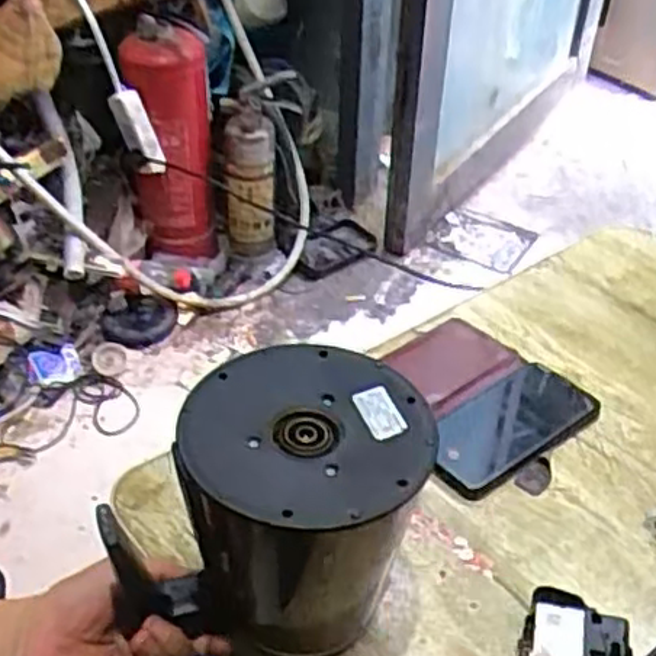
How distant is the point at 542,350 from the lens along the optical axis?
82.9cm

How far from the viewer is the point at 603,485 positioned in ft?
2.286

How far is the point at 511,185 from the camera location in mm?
2049

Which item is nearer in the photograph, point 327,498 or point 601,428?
point 327,498

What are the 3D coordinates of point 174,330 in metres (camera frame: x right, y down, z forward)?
(-0.279, 0.004, 1.578)

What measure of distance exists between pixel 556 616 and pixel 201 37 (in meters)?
1.189

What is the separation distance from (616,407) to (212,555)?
0.397m

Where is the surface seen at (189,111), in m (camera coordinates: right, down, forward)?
(-0.240, -0.372, 1.527)

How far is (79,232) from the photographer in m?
1.461

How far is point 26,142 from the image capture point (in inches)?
59.69

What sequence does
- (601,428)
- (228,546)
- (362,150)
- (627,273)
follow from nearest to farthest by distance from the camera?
(228,546), (601,428), (627,273), (362,150)

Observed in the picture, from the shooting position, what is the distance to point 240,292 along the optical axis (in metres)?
1.641

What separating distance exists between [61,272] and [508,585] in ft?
3.630

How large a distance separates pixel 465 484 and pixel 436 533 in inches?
2.02

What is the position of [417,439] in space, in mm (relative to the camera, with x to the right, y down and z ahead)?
(50, 63, 491)

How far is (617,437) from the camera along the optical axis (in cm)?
73.8

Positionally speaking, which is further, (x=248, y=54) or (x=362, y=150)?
(x=362, y=150)

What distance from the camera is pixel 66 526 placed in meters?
1.224

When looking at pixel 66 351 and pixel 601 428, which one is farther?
pixel 66 351

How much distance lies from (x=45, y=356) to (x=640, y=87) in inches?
68.69

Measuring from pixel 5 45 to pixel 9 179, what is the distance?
251 mm

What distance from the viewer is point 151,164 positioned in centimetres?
150.3

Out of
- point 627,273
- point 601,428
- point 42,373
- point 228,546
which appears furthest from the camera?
point 42,373
